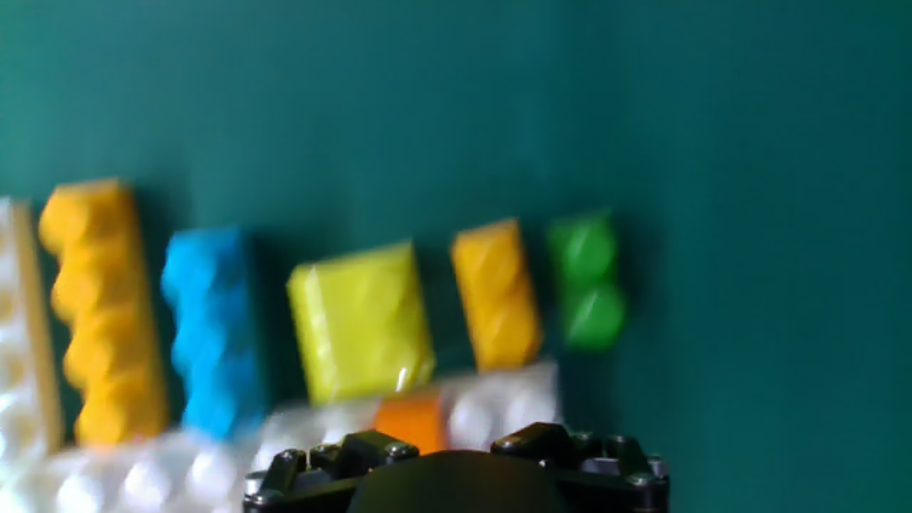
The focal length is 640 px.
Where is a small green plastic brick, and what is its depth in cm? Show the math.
Position in the image: (580, 237)
Opposite edges: (560, 289), (613, 280)
Size in the image = sqrt((613 - 560)^2 + (289 - 280)^2) = 54 px
Real size ≈ 2.8 cm
Depth = focal length * real size / size in the image = 640 * 2.8 / 54 = 33.2 cm
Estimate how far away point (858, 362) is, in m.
0.388
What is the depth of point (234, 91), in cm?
34.1
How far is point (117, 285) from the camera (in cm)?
32.4
